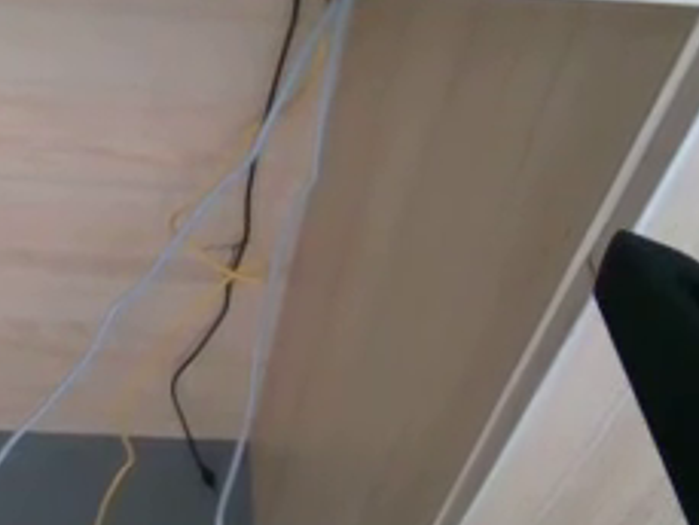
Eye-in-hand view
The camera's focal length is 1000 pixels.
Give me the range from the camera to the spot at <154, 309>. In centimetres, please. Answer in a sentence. The camera is separated from the spot at <154, 309> by 116.1 centimetres.
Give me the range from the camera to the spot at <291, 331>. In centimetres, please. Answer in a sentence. The camera is separated from the spot at <291, 331> by 108.3 centimetres.
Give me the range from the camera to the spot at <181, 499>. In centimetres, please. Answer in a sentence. The camera is separated from the spot at <181, 499> by 126.8 centimetres.
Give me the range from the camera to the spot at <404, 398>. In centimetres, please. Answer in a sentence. The camera is separated from the spot at <404, 398> by 71.9 centimetres.
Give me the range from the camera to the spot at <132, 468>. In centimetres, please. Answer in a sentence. The camera is separated from the spot at <132, 468> by 128.2 centimetres.
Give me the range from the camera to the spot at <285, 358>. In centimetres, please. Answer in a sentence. The camera is separated from the spot at <285, 358> by 111.3 centimetres.
